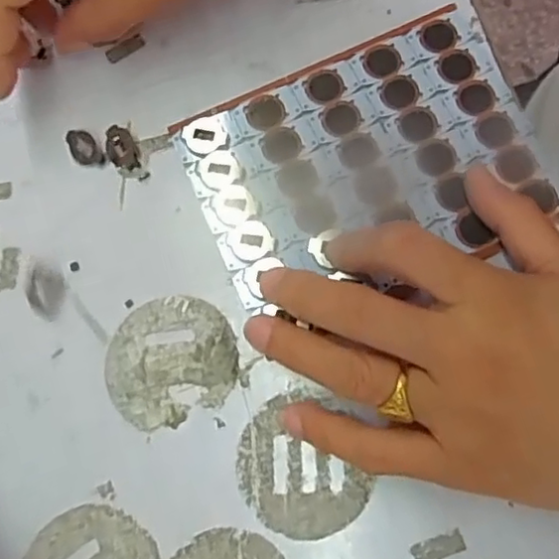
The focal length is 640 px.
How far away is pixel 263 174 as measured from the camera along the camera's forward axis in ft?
0.942

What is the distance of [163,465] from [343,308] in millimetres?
99

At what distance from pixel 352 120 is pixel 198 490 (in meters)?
0.170

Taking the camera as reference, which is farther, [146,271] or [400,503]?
[146,271]

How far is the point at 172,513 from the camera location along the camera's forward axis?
26.7 centimetres

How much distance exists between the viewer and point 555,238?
24.6 centimetres

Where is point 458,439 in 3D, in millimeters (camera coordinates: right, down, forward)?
(63, 55, 227)

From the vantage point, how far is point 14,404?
0.930 feet

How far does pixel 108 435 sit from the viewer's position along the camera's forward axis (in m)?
0.276

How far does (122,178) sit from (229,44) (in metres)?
0.082

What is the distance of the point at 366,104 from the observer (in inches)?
11.35

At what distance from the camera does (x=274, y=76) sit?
0.970 feet

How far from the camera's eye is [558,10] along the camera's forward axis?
3.697 feet

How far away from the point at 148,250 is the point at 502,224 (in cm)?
15.3

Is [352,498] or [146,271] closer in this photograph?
[352,498]

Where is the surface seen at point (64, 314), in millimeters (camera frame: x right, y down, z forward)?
(-91, 13, 288)

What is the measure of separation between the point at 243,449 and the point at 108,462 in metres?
0.054

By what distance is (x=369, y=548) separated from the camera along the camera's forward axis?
256mm

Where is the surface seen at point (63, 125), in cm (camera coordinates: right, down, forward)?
(-10.0, -7.3, 30.3)

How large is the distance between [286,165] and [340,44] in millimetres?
67
